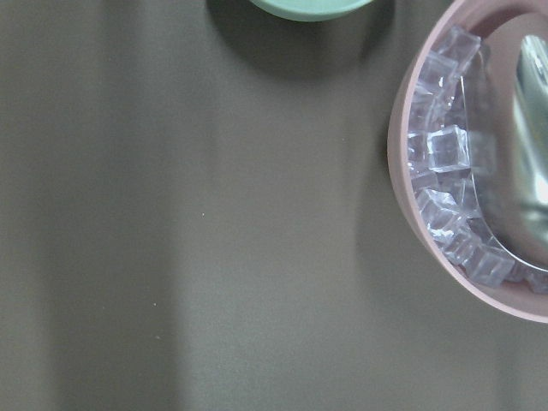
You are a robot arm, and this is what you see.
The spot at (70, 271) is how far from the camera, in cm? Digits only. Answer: 28.5
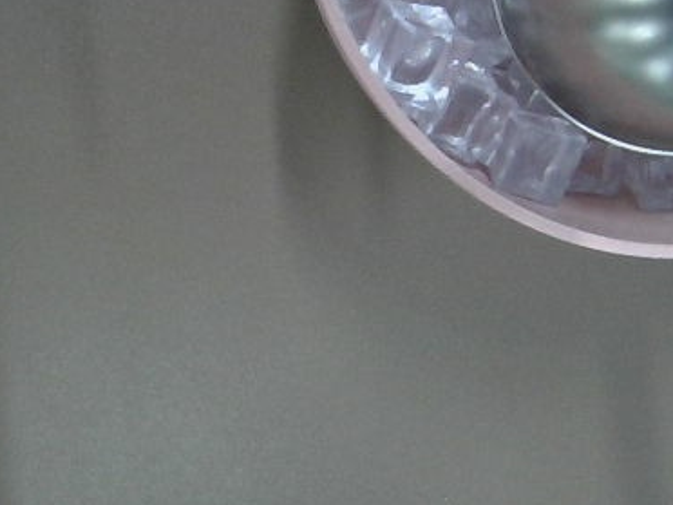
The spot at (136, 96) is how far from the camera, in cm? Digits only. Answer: 28.0
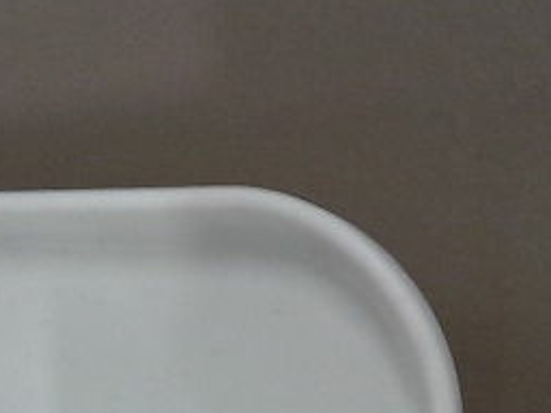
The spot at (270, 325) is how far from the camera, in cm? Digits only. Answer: 17.3
